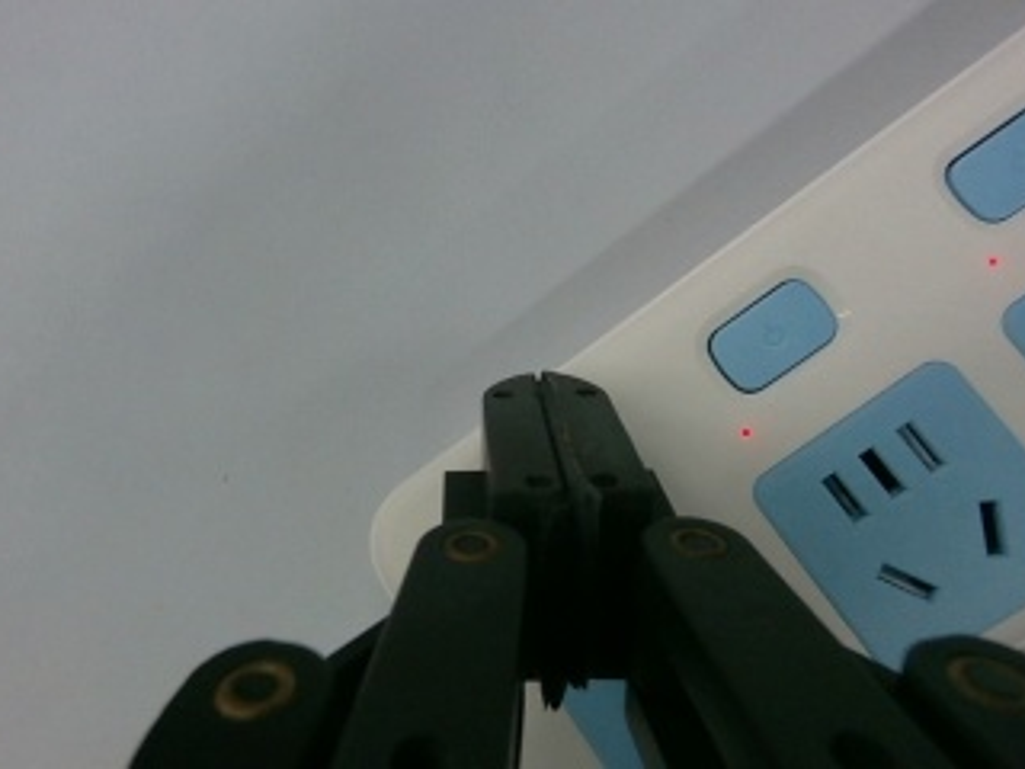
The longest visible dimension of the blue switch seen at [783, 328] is 0.7 in.
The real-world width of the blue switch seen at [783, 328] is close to 0.4 in.
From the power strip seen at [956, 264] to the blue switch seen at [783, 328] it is 1.0 in.
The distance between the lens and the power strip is 4.0 in.
